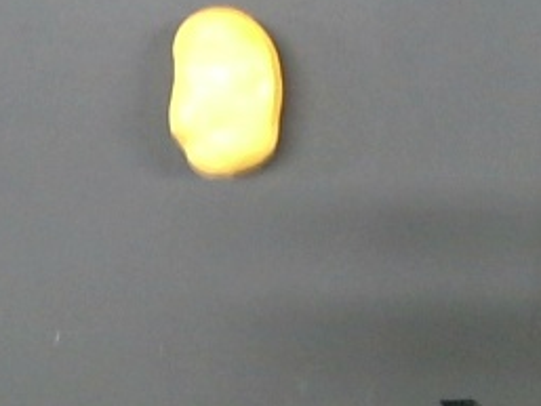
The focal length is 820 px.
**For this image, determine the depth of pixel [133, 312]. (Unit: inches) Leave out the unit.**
20.4

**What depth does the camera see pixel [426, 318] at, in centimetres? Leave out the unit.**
51.4

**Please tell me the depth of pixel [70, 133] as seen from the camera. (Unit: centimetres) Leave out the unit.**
49.3

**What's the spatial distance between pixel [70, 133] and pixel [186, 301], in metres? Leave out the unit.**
0.127

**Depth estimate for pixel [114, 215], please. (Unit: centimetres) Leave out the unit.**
50.4

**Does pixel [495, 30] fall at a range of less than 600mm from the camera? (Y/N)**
Y

